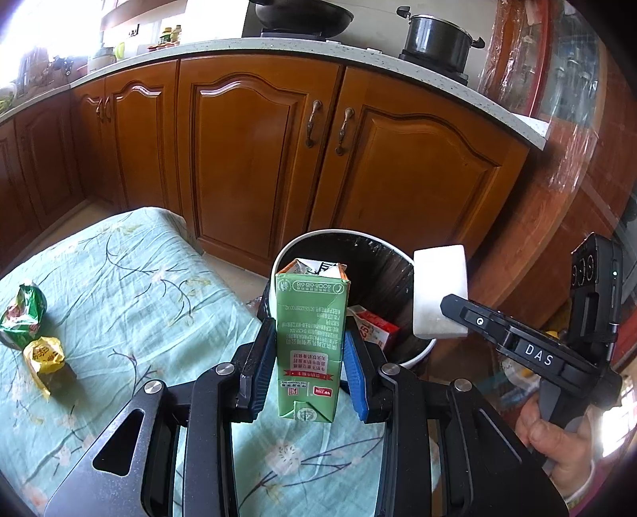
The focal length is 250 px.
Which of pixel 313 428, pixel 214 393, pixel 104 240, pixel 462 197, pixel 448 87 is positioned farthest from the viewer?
pixel 462 197

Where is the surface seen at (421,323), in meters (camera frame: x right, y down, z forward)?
(0.098, 0.053, 0.189)

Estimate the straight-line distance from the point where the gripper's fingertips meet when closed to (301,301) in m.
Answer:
0.03

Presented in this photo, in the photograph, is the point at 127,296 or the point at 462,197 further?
the point at 462,197

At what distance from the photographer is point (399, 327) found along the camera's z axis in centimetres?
32.2

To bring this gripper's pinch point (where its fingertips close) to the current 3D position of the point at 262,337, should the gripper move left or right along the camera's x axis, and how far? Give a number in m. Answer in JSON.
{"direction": "left", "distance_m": 0.018}

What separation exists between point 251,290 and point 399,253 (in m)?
0.60

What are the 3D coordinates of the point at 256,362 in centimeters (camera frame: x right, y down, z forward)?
(-1.8, 3.6, 8.2)

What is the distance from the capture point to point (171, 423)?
0.193ft

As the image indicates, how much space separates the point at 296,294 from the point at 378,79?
0.48 meters

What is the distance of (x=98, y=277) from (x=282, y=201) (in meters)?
0.48

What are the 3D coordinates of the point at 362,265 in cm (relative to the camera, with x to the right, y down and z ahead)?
(8.0, 0.6, 34.5)

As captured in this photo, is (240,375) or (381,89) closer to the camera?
(240,375)

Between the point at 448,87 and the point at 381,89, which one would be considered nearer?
the point at 448,87

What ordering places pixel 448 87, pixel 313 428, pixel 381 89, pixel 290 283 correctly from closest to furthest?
pixel 290 283, pixel 313 428, pixel 448 87, pixel 381 89

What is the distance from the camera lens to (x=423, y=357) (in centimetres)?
20.1

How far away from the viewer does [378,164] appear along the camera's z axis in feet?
1.62

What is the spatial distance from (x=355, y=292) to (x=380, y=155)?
311mm

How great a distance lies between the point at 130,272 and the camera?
24.0 centimetres

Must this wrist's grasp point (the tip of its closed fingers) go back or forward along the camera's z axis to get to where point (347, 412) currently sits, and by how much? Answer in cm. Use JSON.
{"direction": "forward", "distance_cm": 4.9}

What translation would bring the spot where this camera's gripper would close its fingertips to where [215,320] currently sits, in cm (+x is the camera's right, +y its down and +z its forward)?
(-8.7, 2.2, 9.0)

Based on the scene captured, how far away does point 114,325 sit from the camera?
0.19 m

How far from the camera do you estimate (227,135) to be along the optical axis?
550 millimetres

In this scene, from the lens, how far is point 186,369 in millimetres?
181

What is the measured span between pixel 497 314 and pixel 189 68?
2.513ft

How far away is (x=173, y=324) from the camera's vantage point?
209mm

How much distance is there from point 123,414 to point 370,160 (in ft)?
1.82
